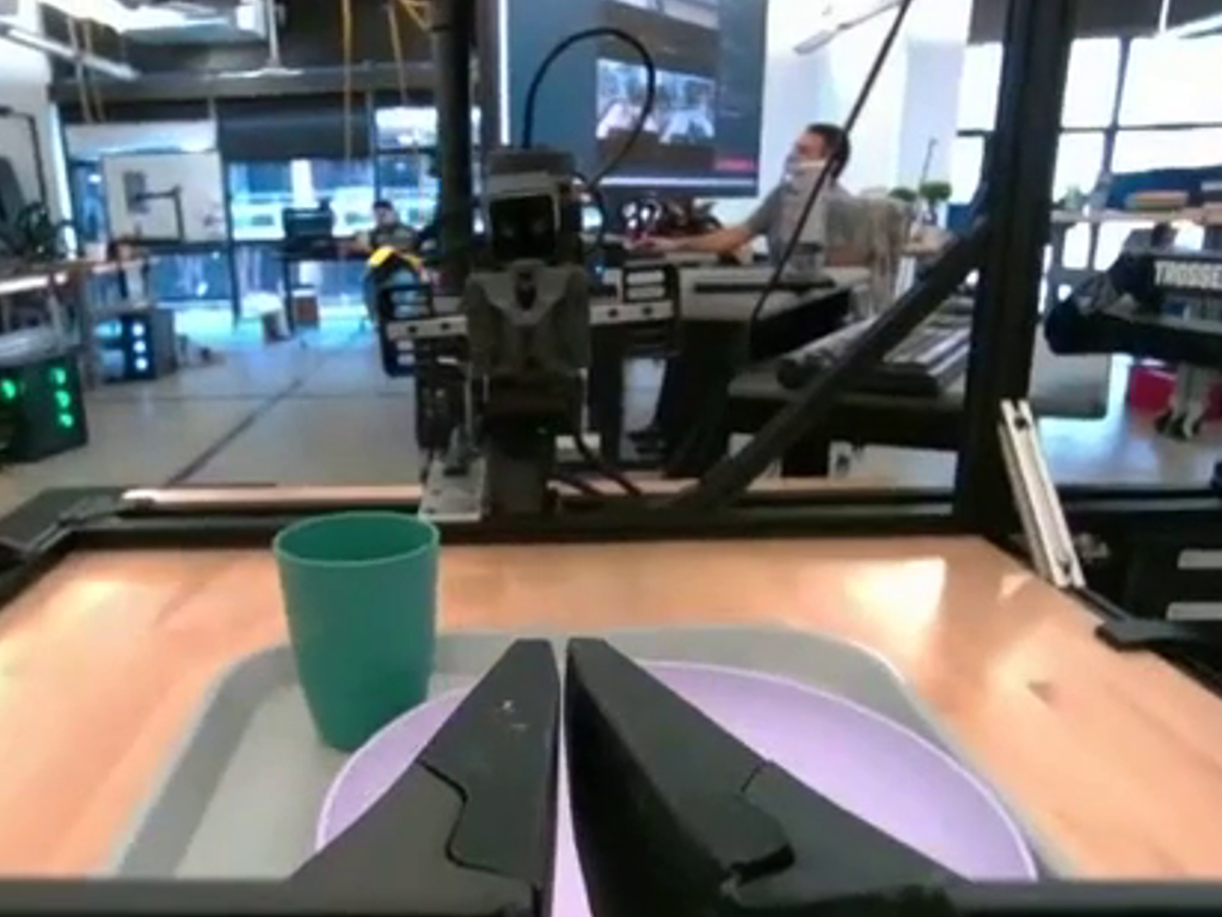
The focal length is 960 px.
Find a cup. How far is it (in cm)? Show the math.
Pixel: (357, 618)
Edge pixels: (291, 639), (438, 615)
Size in pixels = sqrt((438 - 291)^2 + (639 - 615)^2) = 149 px
True size: about 7.1 cm
Distance = focal length * true size / size in pixels = 960 * 7.1 / 149 = 45.7 cm
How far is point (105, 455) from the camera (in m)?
4.54
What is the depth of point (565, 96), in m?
1.20
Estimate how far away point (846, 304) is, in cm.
128.9
